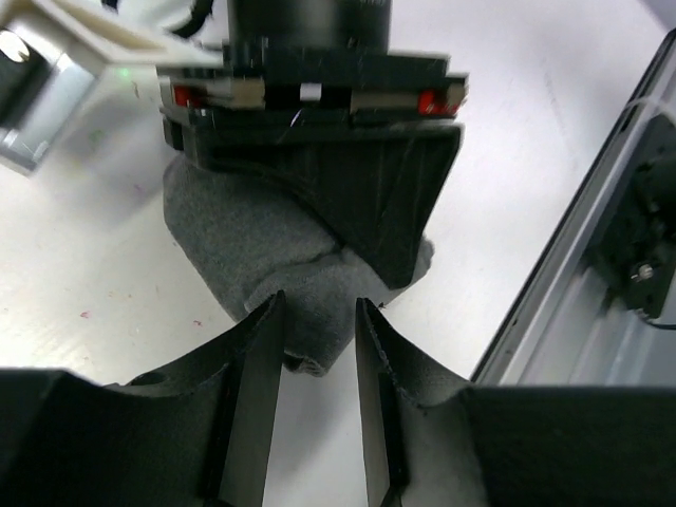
[request] pointing line of jaws within 1.6 centimetres of the charcoal-grey soft knit sock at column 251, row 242
Write 1 for yes and 0 for no.
[reply] 0
[request] What's the forward offset of the charcoal-grey soft knit sock from the fingertips along the tool axis (centimetres)? Tell me briefly.
[reply] Roughly 2.9 centimetres.
